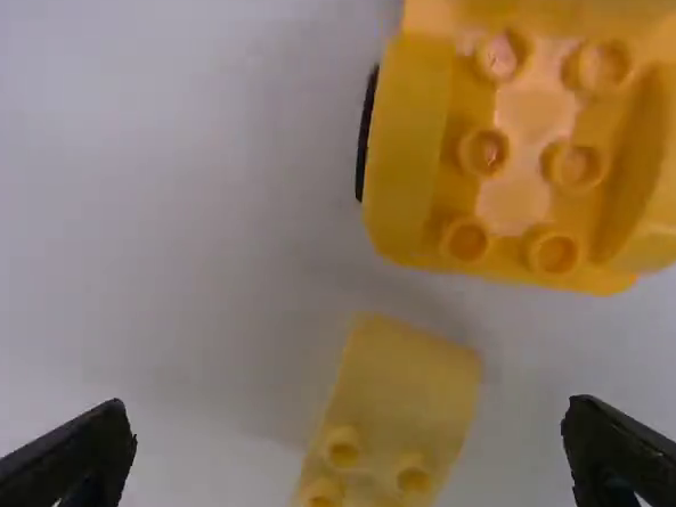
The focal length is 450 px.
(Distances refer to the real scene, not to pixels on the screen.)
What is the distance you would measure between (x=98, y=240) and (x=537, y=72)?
11.1 centimetres

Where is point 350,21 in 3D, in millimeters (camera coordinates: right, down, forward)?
(3, -50, 95)

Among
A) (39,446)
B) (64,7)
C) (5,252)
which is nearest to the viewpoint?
(39,446)

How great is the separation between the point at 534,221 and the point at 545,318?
0.036 metres

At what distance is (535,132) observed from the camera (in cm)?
7.7

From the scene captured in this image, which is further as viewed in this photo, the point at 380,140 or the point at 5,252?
the point at 5,252

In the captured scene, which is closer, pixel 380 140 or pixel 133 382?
pixel 380 140

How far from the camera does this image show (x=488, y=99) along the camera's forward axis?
0.251 feet

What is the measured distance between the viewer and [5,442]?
14.5 centimetres

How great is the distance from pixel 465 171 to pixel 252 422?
0.306ft

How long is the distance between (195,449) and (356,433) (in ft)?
0.198

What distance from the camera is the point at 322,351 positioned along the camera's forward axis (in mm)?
118

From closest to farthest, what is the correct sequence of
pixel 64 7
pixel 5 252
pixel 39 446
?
1. pixel 39 446
2. pixel 64 7
3. pixel 5 252

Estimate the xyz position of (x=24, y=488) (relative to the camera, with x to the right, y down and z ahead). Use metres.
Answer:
(-0.046, 0.034, 0.065)

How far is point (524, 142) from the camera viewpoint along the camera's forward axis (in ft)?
0.255

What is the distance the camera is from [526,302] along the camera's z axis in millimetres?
107

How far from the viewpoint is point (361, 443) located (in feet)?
0.333

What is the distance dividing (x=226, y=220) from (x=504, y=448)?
96 mm

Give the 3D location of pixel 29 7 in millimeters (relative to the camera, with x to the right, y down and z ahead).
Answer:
(-71, -57, 105)

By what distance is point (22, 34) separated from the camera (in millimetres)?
107

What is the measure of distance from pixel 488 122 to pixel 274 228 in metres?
0.056

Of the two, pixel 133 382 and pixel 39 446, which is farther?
pixel 133 382

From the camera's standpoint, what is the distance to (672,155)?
2.67 inches
